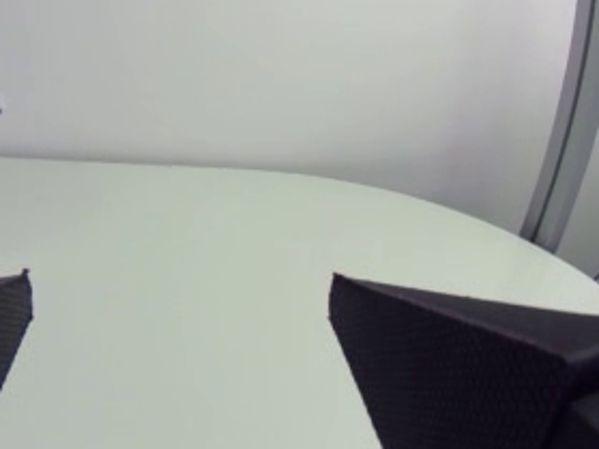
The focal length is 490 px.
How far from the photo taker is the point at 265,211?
2.130ft

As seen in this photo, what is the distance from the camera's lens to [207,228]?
58.7cm

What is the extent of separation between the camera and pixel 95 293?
442mm

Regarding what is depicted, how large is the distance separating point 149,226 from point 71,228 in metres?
0.09

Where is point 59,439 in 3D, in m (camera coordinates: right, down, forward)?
(-0.159, 0.159, 0.293)

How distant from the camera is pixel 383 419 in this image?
8.7 cm

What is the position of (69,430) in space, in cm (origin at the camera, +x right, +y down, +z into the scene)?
(-15.4, 15.4, 30.1)

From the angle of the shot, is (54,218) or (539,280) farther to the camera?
(539,280)

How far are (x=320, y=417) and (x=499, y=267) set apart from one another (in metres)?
0.35

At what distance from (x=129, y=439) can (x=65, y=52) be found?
0.57 m

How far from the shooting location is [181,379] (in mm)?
372

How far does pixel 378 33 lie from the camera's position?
726 mm

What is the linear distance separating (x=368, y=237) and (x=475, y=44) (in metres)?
0.41

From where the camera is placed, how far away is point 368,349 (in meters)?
0.09

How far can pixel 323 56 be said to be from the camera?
2.384 feet

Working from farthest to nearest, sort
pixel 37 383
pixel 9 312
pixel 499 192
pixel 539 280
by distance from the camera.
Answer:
pixel 499 192 → pixel 539 280 → pixel 37 383 → pixel 9 312

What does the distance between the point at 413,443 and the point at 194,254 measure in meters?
0.47

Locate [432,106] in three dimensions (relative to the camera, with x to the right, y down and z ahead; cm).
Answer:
(23.6, -19.5, 80.9)

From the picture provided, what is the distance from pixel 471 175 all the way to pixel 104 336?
732mm

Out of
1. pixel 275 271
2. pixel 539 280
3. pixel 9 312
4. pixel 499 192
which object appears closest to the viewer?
pixel 9 312

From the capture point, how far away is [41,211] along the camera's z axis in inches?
21.76

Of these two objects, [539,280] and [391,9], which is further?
[391,9]
